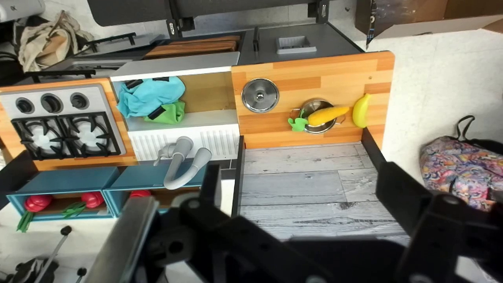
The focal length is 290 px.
(1) Nudge the yellow banana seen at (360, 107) a little leftward in the picture: are the round metal lid and the yellow banana then further apart or closer together?
Solution: closer together
(2) If the robot exchanged the positions of the round metal lid and the yellow banana, would the round metal lid appear on the right or left of the yellow banana?
Solution: right
